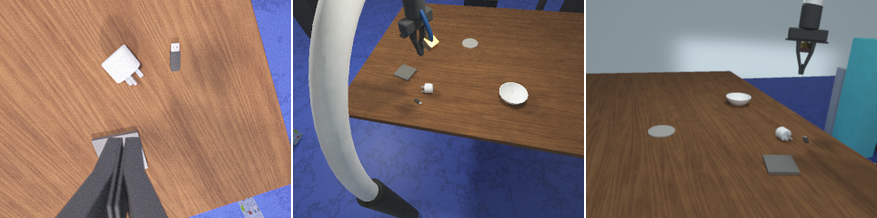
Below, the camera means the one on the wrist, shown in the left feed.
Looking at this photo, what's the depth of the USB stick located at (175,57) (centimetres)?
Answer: 30 centimeters
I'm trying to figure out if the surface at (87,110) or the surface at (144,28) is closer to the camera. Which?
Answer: the surface at (144,28)
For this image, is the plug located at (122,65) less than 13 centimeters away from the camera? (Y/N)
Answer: N
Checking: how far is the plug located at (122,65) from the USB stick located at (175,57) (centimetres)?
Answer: 8 centimeters
